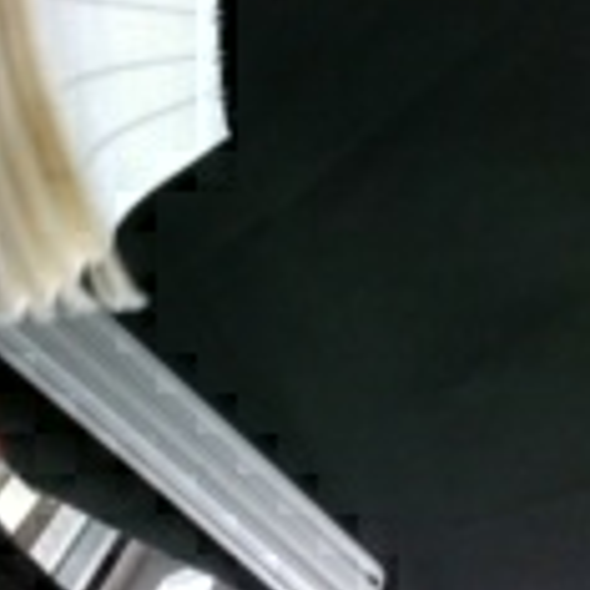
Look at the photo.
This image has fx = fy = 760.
The scene depth at the pale metal rail at (184, 456) is 17in.
The distance between the lens and pixel (516, 295) is 21in.
The 3D distance between the pale metal rail at (184, 456) and pixel (567, 194) comes to 11in.
Pixel (567, 194) sits 19in from the camera.
The camera's distance to pixel (279, 57) comes out to 20in.
